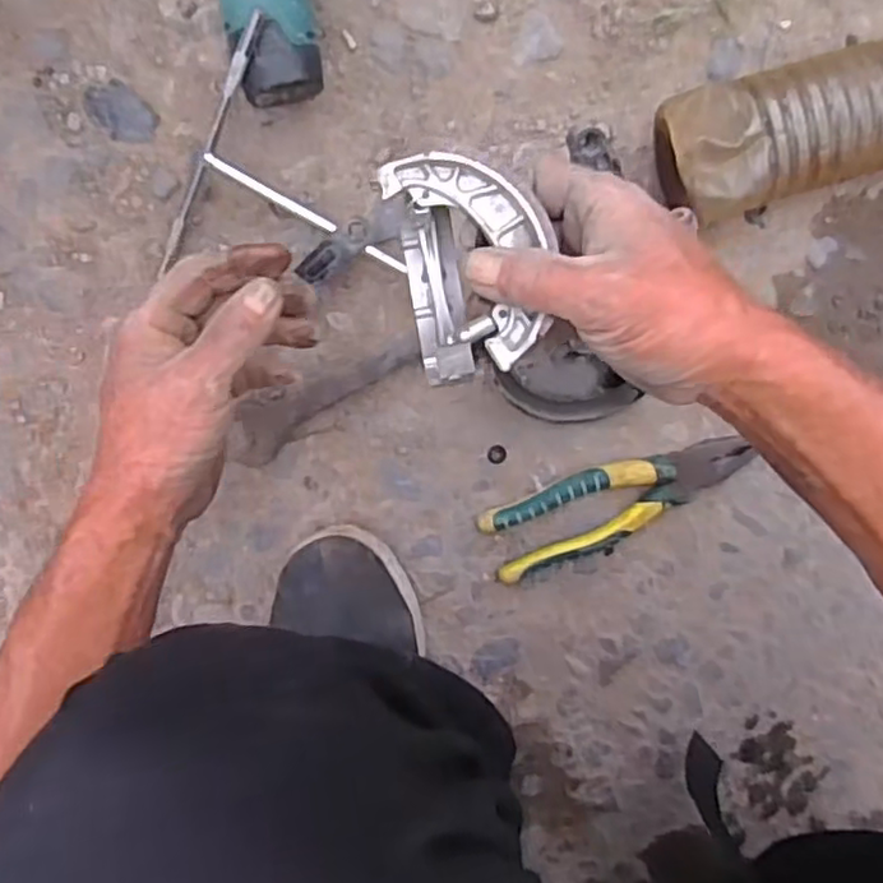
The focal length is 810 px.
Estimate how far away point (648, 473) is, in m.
0.539
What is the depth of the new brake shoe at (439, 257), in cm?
35.8
